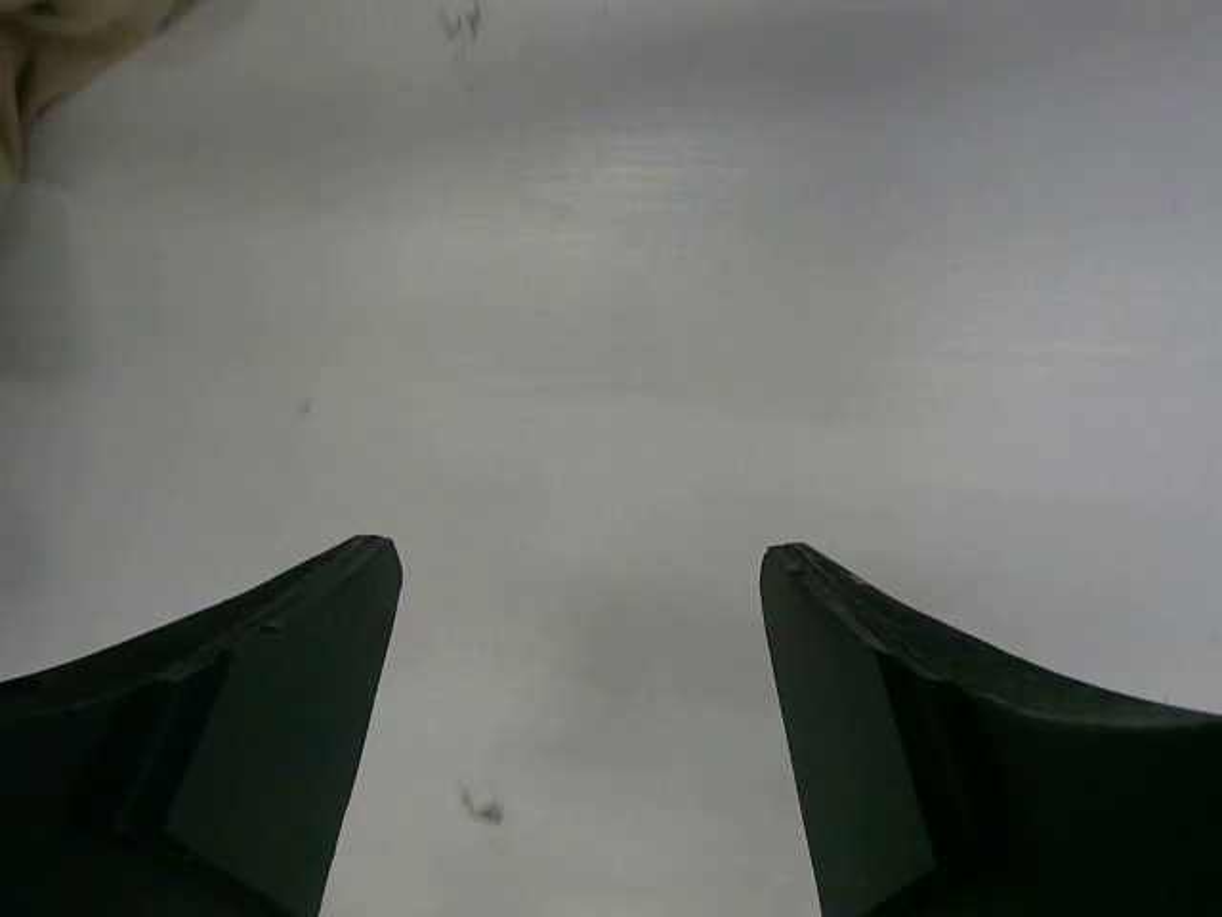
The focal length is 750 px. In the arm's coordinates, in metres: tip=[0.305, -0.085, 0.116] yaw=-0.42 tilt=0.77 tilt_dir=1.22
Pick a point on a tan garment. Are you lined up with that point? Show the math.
Tan garment: pixel (58, 42)
Spot straight below the gripper: (609, 484)
Gap right in the image ≈ -0.171 m
Gap up in the image ≈ 0.140 m
Image right, in the arm's axes = (cos(yaw), sin(yaw)) = (cos(-0.42), sin(-0.42)) = (0.913, -0.408)
Image up, in the arm's axes = (-sin(yaw), cos(yaw)) = (0.408, 0.913)
Move = gap right × image right + gap up × image up = -0.171 × (0.913, -0.408) + 0.140 × (0.408, 0.913) = (-0.099, 0.198) m
Goal = tip + move = (0.305, -0.085) + (-0.099, 0.198) = (0.206, 0.113) m
Length of the move = √((-0.099)² + 0.198²) = 0.221 m
Lined up (within 0.02 m)? 0.221 ≥ 0.02, so no
